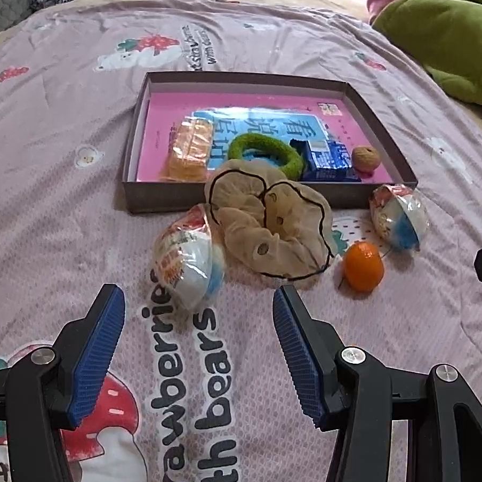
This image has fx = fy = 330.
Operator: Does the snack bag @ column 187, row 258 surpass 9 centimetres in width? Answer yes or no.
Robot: no
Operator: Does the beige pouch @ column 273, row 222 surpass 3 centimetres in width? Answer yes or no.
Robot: yes
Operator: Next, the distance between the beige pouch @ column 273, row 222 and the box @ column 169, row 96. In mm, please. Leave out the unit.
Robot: 259
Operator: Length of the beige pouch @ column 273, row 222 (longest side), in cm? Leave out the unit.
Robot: 10.8
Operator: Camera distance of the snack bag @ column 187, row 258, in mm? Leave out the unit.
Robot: 203
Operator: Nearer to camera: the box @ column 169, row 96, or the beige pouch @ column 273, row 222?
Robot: beige pouch
